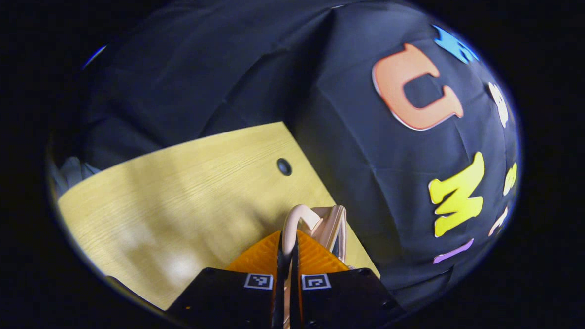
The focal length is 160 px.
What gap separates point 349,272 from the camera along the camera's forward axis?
62mm

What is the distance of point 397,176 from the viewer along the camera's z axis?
1.293ft

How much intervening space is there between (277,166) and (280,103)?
24.9 cm

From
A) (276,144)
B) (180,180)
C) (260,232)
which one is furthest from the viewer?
(276,144)

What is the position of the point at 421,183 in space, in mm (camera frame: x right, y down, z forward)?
(405, 68, 366)

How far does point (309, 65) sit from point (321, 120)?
0.649 ft

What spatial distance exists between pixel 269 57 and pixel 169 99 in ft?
1.131

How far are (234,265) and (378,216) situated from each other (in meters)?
0.530

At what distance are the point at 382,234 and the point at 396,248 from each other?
5.68 inches

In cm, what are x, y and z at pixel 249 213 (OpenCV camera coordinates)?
(-7.5, 9.7, 25.0)

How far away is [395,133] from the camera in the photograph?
0.360 meters

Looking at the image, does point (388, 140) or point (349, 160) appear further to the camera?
point (349, 160)

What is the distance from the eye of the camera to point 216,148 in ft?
0.850

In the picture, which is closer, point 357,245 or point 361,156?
point 361,156

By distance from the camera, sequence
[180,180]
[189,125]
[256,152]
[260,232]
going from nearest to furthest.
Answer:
[180,180]
[260,232]
[256,152]
[189,125]

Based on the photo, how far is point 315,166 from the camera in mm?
499

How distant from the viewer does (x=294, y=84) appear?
0.423 metres

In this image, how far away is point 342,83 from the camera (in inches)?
14.43

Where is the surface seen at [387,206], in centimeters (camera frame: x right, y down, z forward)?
(31.6, 15.9, 43.7)

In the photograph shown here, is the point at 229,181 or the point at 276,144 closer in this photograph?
the point at 229,181

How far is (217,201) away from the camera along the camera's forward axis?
216mm

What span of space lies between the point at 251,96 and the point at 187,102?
8.94 inches

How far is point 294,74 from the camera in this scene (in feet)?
1.327
